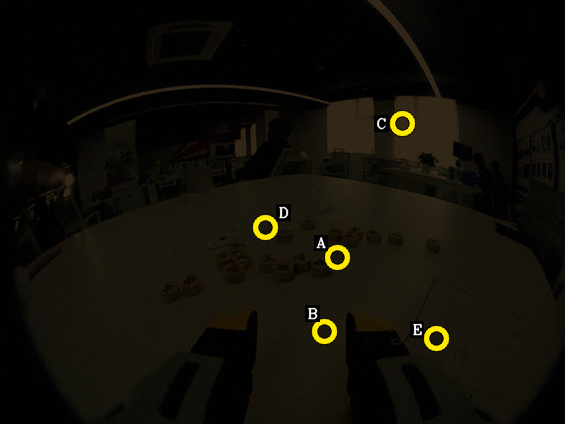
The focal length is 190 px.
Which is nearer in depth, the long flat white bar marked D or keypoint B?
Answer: Keypoint B, I think.
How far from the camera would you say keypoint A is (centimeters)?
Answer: 24.6 cm.
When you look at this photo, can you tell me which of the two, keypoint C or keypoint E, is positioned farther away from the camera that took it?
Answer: Keypoint C is farther.
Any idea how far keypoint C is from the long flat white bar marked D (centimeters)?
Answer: Roughly 488.5 cm in a straight line.
